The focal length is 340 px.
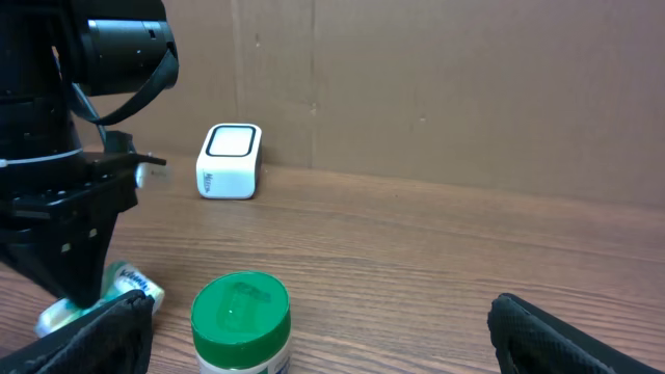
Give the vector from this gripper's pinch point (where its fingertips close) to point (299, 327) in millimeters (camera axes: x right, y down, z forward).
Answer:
(-28, 98, 219)

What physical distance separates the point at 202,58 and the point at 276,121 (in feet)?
0.577

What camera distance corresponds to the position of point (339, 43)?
1.818 ft

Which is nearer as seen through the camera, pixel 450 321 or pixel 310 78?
pixel 450 321

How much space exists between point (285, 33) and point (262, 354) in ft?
1.678

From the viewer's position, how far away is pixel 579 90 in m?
0.511

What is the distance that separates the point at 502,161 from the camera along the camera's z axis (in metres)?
0.579

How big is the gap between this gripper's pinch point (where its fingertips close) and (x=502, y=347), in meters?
0.047

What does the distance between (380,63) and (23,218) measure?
49.5cm

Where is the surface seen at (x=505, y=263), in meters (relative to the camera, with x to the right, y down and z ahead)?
(0.216, 0.095, 0.411)

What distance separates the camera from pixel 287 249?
1.379ft

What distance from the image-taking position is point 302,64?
581 millimetres

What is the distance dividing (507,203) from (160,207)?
54.9 cm

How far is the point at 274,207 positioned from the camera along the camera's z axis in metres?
0.517

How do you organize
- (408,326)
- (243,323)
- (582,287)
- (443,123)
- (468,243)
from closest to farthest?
(243,323), (408,326), (582,287), (468,243), (443,123)

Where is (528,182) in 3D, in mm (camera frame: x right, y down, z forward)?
(347, -6, 585)

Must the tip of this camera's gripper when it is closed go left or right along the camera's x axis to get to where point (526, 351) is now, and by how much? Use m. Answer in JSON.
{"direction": "right", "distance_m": 0.047}

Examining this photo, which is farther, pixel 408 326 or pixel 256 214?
pixel 256 214

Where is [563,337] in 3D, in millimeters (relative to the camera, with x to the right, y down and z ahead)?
(47, 31, 67)

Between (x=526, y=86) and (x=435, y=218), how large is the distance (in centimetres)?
25.5

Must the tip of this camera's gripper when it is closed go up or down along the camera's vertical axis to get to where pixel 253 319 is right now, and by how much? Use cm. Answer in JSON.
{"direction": "down", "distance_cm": 4.9}

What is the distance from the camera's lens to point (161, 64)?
0.778ft

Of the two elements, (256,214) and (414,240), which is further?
(256,214)

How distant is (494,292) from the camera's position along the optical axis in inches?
14.32

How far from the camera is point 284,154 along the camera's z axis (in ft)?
2.167

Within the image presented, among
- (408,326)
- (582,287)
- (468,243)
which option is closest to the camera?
(408,326)

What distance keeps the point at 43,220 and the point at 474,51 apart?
55.8cm
